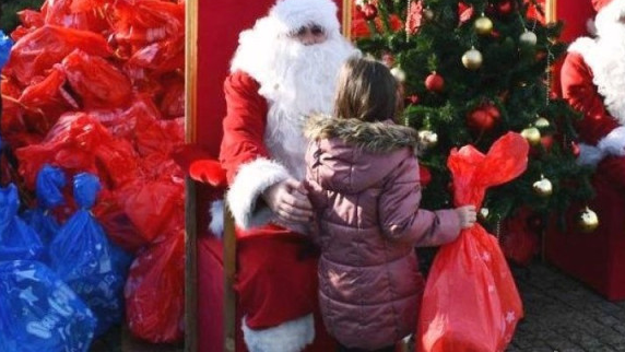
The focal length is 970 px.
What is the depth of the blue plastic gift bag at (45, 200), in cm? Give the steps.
Endpoints: (55, 167), (43, 245)
Physical size ≈ 34.8 cm
Size in the image = √((55 - 43)² + (245 - 167)²) = 79 px
Depth = focal length · physical size / size in the image = 970 · 34.8 / 79 = 427.3 cm
